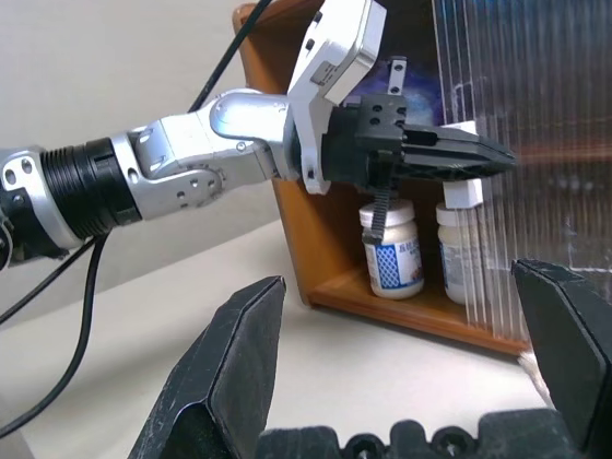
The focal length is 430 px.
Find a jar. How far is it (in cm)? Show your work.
Pixel: (395, 262)
Edges: (367, 253), (419, 246)
Span in the image = √((419 - 367)² + (253 - 246)²) = 52 px
Physical span ≈ 5.2 cm
Depth = focal length × physical span / span in the image = 430 × 5.2 / 52 = 43.0 cm
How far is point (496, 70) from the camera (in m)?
0.280
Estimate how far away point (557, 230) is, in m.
0.289
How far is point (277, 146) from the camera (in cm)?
25.4
